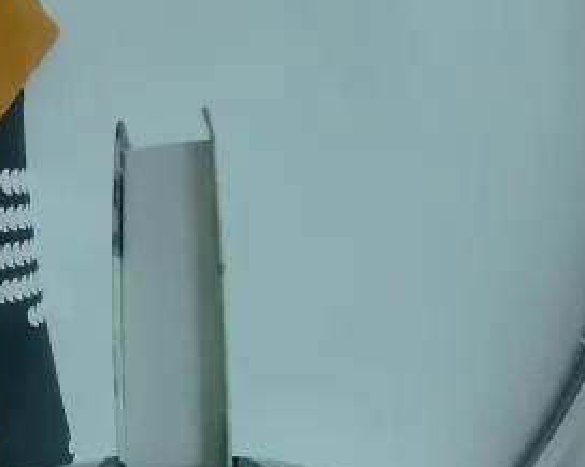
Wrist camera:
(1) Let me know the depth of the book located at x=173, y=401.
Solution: around 9.4 centimetres
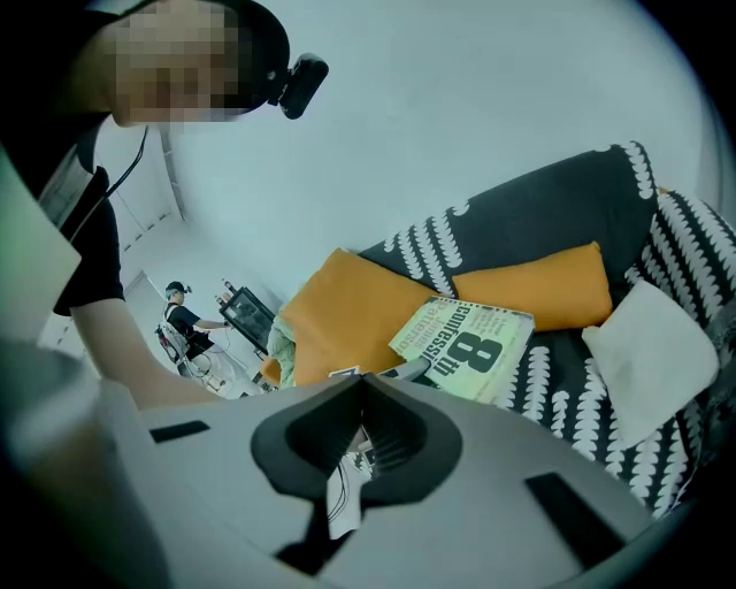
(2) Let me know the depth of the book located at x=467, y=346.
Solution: around 27.0 centimetres
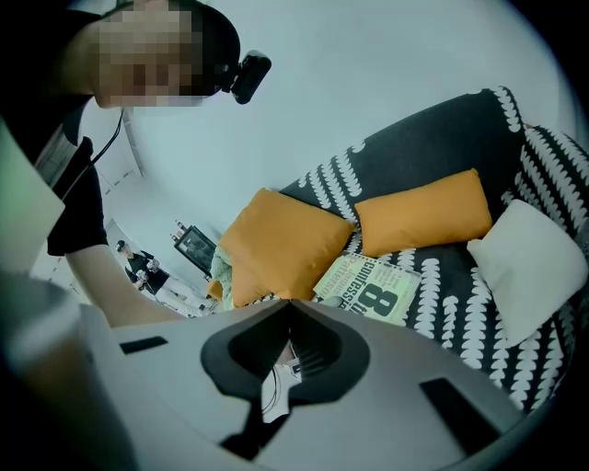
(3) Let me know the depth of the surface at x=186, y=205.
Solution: around 182.1 centimetres
